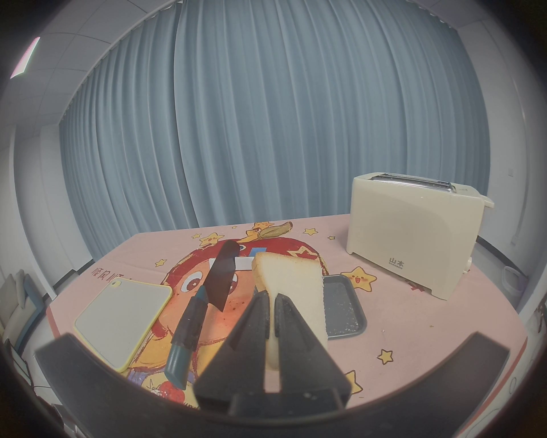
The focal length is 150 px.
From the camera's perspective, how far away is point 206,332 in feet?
0.56

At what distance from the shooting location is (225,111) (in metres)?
0.79

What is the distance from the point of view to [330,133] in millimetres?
808

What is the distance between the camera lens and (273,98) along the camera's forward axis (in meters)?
0.75

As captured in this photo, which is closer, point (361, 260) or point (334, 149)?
point (361, 260)

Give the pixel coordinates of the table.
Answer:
(434, 324)

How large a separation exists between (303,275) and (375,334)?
150 mm

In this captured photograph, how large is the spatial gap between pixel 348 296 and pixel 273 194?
85.1 cm

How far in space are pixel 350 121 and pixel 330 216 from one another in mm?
756

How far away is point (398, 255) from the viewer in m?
0.20

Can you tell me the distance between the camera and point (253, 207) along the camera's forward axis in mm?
1036

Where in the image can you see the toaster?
[416, 227]

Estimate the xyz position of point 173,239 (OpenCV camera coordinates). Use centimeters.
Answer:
(-37.1, 7.6, 48.4)

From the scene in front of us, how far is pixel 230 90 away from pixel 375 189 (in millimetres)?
1016

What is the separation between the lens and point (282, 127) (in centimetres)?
82.1

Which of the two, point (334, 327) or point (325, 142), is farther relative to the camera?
point (325, 142)

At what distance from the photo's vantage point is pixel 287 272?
104mm

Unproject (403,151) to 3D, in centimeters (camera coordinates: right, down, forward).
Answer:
(93.9, -48.9, 79.5)

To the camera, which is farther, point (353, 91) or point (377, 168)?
point (377, 168)
